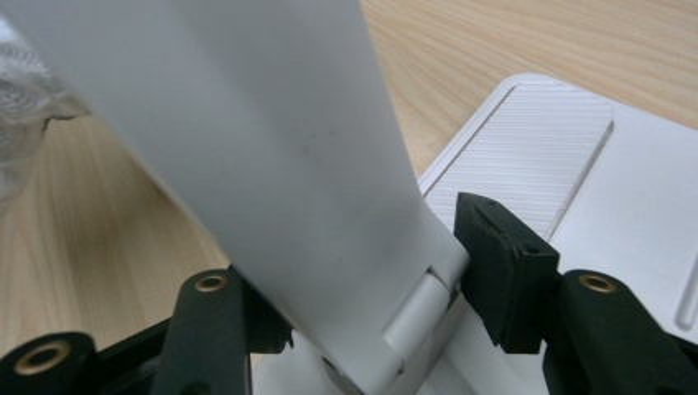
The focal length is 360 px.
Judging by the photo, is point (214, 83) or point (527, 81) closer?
point (214, 83)

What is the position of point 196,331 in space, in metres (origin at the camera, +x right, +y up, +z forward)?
(-0.022, -0.020, 0.052)

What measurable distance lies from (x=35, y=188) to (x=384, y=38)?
199mm

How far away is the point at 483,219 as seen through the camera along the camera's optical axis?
8.2cm

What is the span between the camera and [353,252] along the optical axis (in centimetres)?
6.6

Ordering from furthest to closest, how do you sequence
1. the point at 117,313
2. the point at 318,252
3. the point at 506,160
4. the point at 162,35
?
the point at 506,160 → the point at 117,313 → the point at 318,252 → the point at 162,35

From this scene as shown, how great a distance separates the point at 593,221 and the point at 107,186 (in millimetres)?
205

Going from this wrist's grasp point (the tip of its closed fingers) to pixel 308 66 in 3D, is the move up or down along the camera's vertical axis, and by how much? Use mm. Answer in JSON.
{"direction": "up", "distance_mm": 25}

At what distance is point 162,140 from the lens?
0.04m

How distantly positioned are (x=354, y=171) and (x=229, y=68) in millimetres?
26

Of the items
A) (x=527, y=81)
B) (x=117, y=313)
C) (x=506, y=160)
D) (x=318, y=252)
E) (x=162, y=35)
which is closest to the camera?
(x=162, y=35)

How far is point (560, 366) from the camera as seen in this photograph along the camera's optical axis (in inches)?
2.47

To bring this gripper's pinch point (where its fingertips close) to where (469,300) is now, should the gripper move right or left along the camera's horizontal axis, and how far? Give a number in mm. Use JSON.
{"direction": "right", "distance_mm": 20}

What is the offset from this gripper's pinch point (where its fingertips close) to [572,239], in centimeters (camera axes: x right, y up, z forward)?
(7.0, -0.8, 1.3)

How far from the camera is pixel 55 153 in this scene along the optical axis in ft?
0.60

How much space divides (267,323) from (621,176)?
0.14 metres

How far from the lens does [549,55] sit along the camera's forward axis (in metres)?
0.19

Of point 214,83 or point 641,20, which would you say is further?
point 641,20

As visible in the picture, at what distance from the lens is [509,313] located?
70 mm

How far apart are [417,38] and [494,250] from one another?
17.2 centimetres

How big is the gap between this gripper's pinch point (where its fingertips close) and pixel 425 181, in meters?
0.04

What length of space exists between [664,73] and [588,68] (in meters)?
0.03

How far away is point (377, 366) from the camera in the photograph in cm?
6.9

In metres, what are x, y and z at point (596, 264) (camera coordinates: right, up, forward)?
(0.082, -0.022, 0.118)

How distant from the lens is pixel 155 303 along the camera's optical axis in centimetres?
12.9

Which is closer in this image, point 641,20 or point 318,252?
point 318,252

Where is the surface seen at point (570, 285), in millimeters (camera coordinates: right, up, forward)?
(39, -16, 62)
